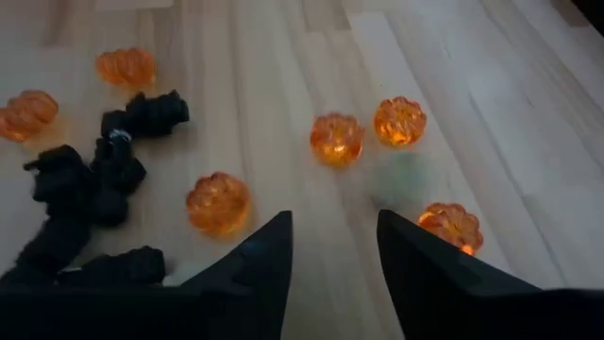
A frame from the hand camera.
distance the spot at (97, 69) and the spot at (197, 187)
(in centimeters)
7.7 cm.
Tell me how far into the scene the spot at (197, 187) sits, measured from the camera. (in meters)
0.113 m.
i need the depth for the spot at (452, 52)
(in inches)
6.7 in.
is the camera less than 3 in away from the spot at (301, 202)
Nope.
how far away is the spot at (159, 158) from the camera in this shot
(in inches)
5.0 in.
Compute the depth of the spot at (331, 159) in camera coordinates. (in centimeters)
12.9 cm.
